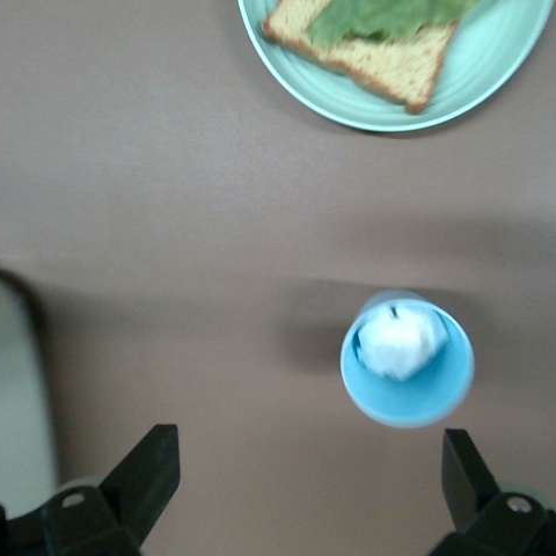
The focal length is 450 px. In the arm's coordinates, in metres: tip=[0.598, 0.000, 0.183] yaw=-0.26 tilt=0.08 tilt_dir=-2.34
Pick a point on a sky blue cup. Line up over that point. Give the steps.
Sky blue cup: pixel (417, 402)
Going straight down, the gripper lands at: (336, 325)
Gap right in the image ≈ 0.055 m
Gap up in the image ≈ -0.035 m
Image right, in the arm's axes = (cos(yaw), sin(yaw)) = (cos(-0.26), sin(-0.26)) = (0.966, -0.257)
Image up, in the arm's axes = (-sin(yaw), cos(yaw)) = (0.257, 0.966)
Move = gap right × image right + gap up × image up = 0.055 × (0.966, -0.257) + (-0.035) × (0.257, 0.966) = (0.044, -0.048) m
Target = tip + move = (0.598, 0.000) + (0.044, -0.048) = (0.642, -0.048) m
Distance to move = √(0.044² + (-0.048)²) = 0.065 m
Lined up before the move (within 0.02 m)? 0.065 ≥ 0.02, so no
